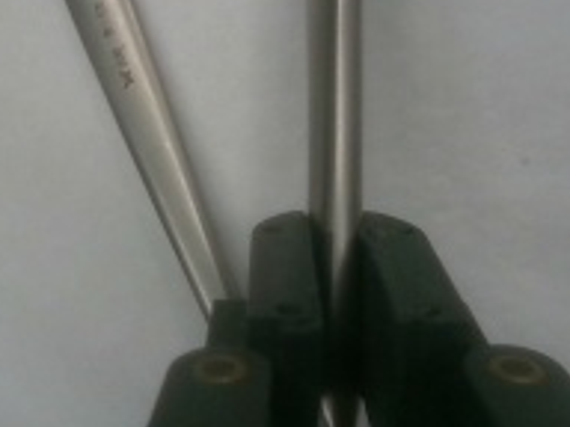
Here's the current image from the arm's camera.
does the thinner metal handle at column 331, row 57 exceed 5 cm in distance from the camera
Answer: yes
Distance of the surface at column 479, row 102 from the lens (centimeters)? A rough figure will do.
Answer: 12 cm
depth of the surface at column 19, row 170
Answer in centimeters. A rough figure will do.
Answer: 14 cm
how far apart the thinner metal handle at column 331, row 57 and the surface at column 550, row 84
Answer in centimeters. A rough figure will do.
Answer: 5 cm
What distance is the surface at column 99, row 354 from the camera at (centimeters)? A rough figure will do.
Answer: 13 cm
